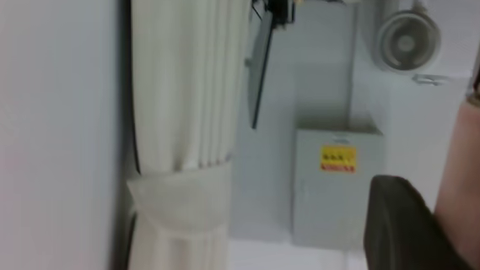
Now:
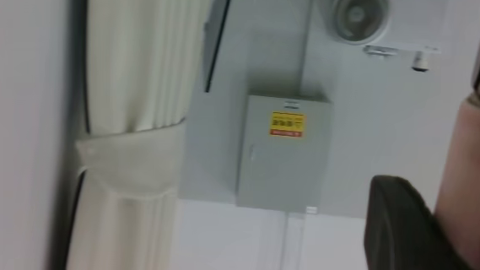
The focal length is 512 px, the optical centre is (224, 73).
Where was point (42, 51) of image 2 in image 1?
[91, 97]
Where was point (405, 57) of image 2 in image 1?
[458, 84]
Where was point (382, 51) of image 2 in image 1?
[431, 79]
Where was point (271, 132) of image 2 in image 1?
[322, 167]
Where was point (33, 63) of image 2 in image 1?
[83, 109]
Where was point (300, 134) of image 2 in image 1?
[352, 168]
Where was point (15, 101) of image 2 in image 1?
[68, 145]
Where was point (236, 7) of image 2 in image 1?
[278, 42]
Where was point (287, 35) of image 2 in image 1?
[332, 67]
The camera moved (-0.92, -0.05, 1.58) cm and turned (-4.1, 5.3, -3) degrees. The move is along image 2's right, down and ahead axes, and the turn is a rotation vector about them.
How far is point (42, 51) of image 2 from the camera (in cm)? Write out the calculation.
Match in image 1: (91, 97)
Lens distortion: small
Corrected for the turn = (91, 97) rotated by (4.1, -5.3, 3) degrees = (39, 52)
Parallax in x = 39 - 42 = -3 px, too small to triangulate
Depth ≈ 59.5 cm
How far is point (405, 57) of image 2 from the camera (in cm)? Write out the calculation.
Match in image 1: (458, 84)
Lens distortion: small
Corrected for the turn = (458, 84) rotated by (4.1, -5.3, 3) degrees = (403, 58)
Parallax in x = 403 - 405 = -2 px, too small to triangulate
Depth ≈ 287.2 cm
